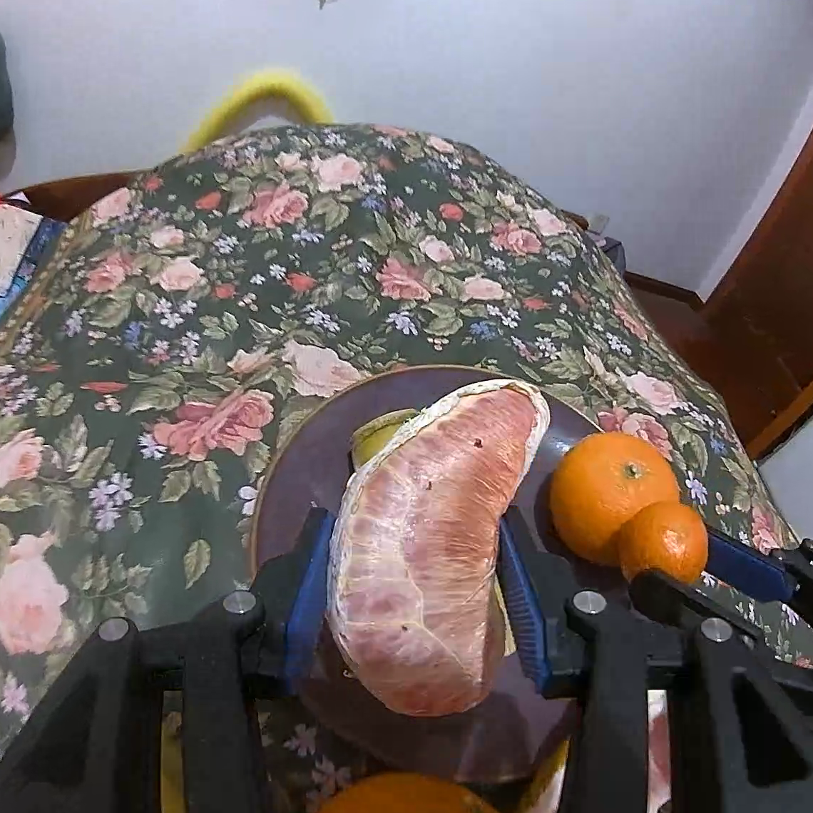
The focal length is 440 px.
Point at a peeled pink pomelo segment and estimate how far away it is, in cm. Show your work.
Location: (427, 555)
Edge pixels: (337, 523), (496, 554)
Size in pixels = sqrt((496 - 337)^2 + (554 - 523)^2) = 162 px
Actual size: about 4.0 cm
Depth = focal length * actual size / size in pixels = 440 * 4.0 / 162 = 10.9 cm
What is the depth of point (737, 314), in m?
1.689
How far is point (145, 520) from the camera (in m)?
0.149
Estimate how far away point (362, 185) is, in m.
0.395
